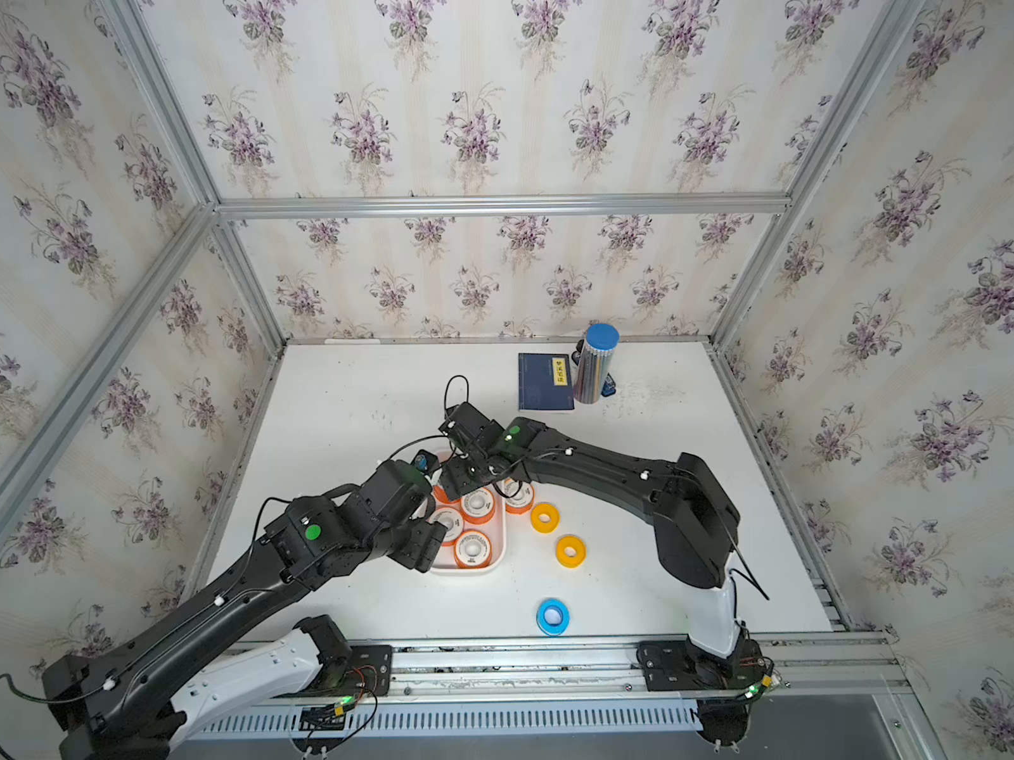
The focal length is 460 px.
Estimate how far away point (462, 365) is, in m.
1.20
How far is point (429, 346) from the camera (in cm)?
125.1
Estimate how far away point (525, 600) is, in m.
0.82
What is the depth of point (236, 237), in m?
1.02
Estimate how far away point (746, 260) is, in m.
1.09
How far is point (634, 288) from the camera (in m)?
1.18
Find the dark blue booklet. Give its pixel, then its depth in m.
(544, 379), 1.140 m
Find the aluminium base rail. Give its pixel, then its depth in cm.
(442, 687), 73.7 cm
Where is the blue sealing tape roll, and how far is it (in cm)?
(552, 617), 80.0 cm
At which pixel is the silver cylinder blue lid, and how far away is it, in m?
(595, 369), 1.009 m
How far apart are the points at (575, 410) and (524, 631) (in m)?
0.48
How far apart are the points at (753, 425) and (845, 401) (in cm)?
24.9
